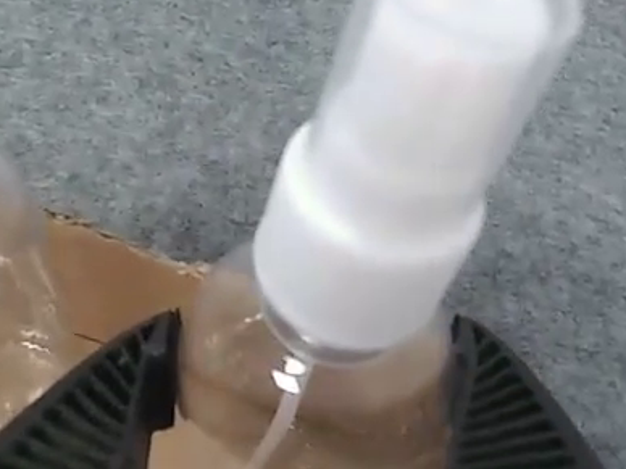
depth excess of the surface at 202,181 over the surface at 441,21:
0.167 m
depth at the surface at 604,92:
0.285 m
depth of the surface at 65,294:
0.178 m
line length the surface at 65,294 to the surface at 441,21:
0.136 m
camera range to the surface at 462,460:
0.095 m
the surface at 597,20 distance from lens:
0.310 m
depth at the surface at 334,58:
0.278 m
